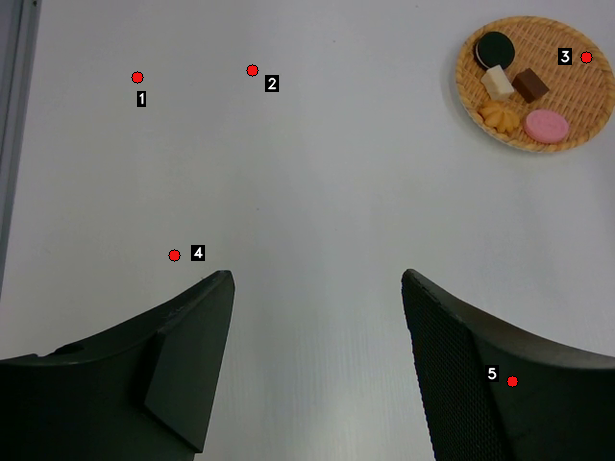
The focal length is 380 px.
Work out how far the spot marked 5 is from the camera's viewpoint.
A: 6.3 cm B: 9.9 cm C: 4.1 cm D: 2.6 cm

A

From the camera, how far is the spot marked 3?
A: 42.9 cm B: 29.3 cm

A

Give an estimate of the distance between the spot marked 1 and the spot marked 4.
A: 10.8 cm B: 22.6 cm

B

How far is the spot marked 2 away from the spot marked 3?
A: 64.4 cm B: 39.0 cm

B

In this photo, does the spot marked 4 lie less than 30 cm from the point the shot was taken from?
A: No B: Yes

A

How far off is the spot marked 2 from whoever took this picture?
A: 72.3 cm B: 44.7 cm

B

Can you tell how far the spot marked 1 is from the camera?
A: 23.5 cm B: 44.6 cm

B

